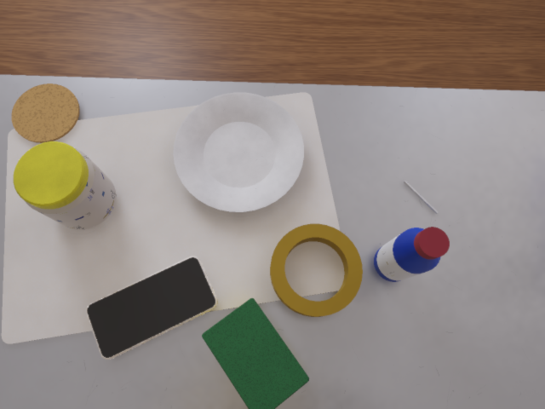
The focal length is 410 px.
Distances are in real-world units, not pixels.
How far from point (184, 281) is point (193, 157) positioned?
0.532 ft

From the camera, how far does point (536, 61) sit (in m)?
1.417

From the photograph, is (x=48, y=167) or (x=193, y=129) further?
(x=193, y=129)

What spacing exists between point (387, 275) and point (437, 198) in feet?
0.445

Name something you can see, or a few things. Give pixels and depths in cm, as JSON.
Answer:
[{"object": "plate", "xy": [238, 152], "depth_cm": 54.6}, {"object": "sponge", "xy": [255, 357], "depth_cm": 43.7}, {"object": "bottle", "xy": [411, 253], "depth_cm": 40.9}, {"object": "phone", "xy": [151, 307], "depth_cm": 47.9}]

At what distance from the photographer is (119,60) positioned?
1.369m

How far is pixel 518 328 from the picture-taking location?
0.495 metres

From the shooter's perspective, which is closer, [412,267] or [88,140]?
[412,267]

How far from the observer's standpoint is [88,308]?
0.476 m

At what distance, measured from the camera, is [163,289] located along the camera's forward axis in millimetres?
486

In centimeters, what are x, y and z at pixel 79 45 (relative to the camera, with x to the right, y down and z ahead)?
(-65.8, -54.2, 138.2)

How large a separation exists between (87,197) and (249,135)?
22.0cm

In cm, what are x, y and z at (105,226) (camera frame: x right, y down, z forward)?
(-21.3, 2.8, 51.5)

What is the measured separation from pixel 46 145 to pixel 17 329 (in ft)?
0.723

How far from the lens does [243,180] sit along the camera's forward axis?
0.534m

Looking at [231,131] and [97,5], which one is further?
[97,5]

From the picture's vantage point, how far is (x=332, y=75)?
1376mm

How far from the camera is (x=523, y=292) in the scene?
508mm
